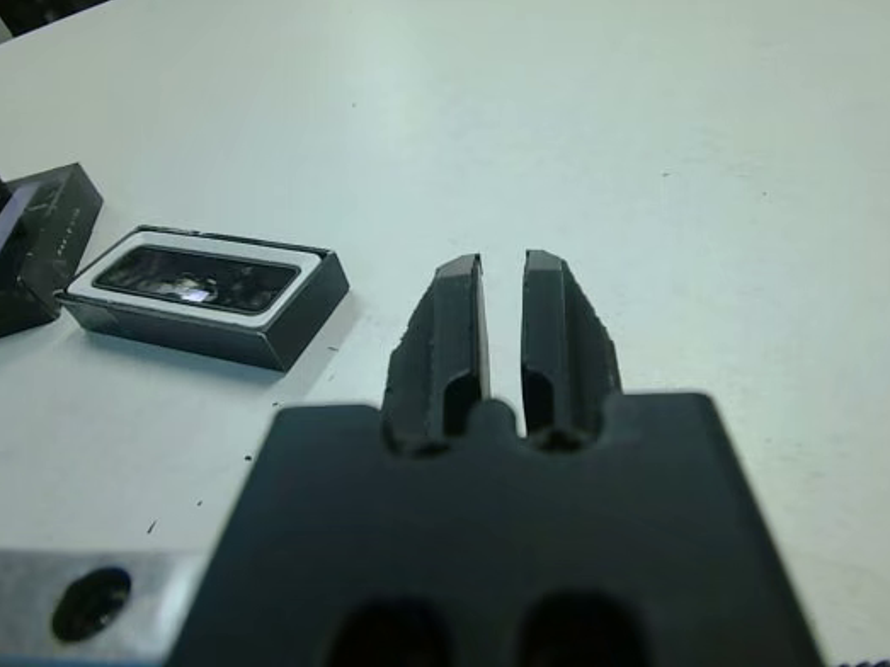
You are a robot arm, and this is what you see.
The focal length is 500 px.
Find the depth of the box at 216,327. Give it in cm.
Close to 18.1 cm.
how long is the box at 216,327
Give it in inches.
around 4.2 in
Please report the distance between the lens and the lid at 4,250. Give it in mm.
The depth is 223 mm.
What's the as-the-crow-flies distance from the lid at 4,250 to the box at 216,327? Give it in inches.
I'd say 5.3 in.
